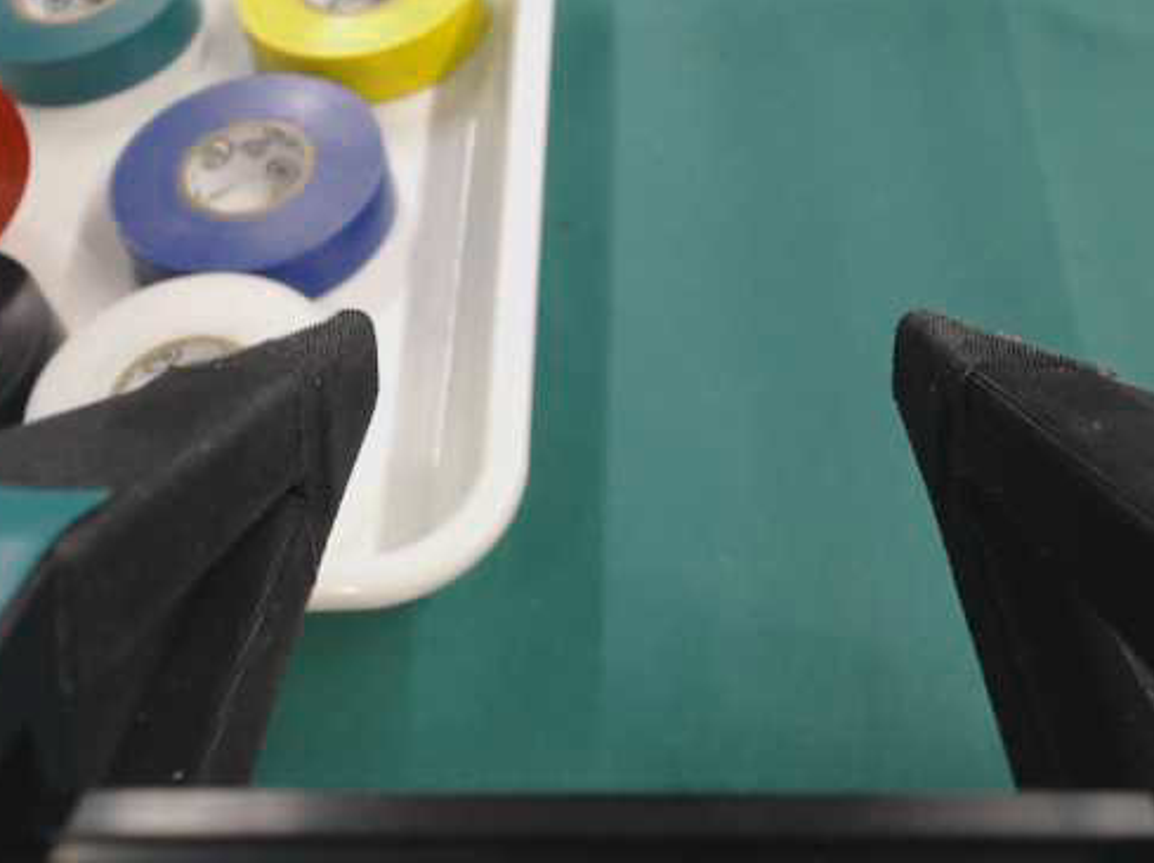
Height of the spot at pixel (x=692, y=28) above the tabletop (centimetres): 0.0
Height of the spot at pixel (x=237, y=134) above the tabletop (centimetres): 2.0
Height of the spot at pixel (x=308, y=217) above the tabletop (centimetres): 2.1
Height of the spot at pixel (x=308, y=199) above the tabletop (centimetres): 2.1
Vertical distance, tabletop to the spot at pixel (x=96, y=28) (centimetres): 2.2
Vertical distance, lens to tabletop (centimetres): 29.4
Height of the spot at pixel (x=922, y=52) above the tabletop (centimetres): 0.0
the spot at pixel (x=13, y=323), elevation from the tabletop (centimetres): 2.0
